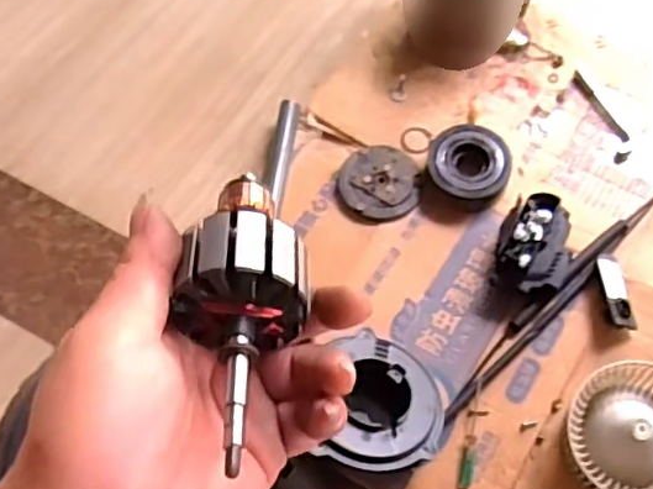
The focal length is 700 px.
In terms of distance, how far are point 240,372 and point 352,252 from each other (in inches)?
24.53

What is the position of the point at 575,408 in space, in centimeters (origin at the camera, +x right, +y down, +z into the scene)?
(25.4, 16.6, 67.6)

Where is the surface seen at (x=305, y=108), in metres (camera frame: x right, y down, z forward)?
(-0.021, -0.174, 0.962)

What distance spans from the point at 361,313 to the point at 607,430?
1.622ft

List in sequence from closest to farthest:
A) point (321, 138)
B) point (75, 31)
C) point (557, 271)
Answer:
point (557, 271) < point (321, 138) < point (75, 31)

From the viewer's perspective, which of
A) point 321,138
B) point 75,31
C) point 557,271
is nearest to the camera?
point 557,271

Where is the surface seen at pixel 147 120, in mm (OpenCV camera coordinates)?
(-230, -161, 1024)

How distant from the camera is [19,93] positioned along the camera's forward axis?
41.44 inches

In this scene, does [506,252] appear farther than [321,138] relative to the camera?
No

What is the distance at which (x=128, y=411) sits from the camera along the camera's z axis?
0.757 ft

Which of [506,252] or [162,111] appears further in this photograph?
[162,111]

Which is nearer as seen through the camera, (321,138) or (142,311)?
(142,311)

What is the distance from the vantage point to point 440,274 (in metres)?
0.839

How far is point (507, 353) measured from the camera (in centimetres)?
77.5

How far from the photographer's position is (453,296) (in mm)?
825

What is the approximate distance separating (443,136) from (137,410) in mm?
718

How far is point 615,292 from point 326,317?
0.586m

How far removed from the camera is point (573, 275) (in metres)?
0.796

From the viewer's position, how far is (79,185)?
0.985m

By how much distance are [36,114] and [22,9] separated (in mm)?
176

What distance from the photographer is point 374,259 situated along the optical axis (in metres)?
0.859

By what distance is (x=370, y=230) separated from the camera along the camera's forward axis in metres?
0.876

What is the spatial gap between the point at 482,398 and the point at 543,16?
1.905 feet
